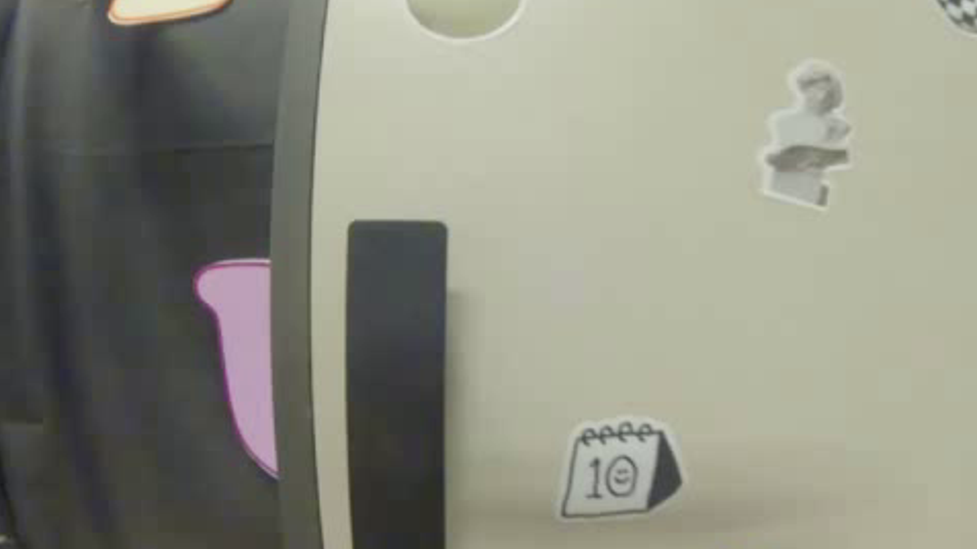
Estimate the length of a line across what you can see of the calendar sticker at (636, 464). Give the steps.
Actual size: about 3.8 cm
Endpoints: (567, 470), (679, 461)
Apparent size = sqrt((679 - 567)^2 + (470 - 461)^2) = 112 px
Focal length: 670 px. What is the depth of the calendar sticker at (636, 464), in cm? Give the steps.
Distance from the camera = focal length * actual size / apparent size = 670 * 3.8 / 112 = 22.7 cm
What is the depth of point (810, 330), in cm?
21.7
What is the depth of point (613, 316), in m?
0.21
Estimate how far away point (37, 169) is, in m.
0.62
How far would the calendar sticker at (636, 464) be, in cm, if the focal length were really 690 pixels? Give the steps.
Distance from the camera = focal length * actual size / apparent size = 690 * 3.8 / 112 = 23.4 cm
